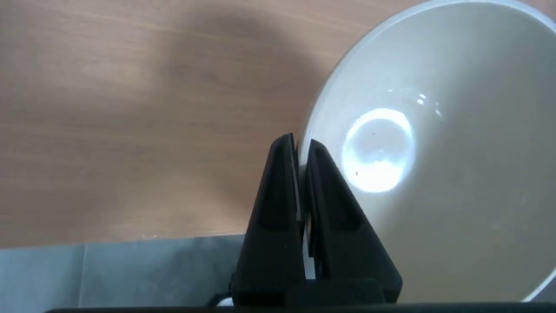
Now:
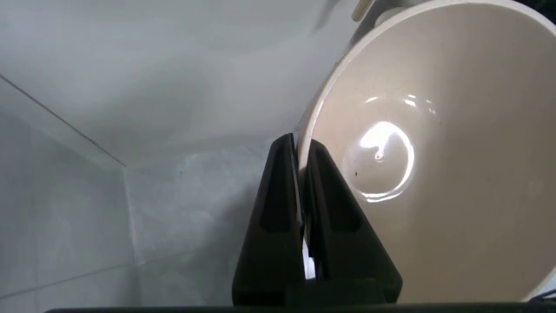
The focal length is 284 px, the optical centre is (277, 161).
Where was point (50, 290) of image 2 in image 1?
out of view
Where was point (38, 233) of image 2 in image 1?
out of view
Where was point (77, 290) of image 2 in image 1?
out of view
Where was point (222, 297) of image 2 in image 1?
out of view
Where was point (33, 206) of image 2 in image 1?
out of view
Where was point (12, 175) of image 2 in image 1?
out of view
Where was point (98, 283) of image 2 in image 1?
out of view
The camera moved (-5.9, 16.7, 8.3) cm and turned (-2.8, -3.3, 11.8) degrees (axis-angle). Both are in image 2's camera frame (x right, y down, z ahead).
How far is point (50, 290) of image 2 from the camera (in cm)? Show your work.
Same point in image 1: out of view, so can't triangulate
Depth by eye ~ 33.0 cm
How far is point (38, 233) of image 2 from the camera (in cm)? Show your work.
Same point in image 1: out of view, so can't triangulate
Depth by eye ~ 32.7 cm
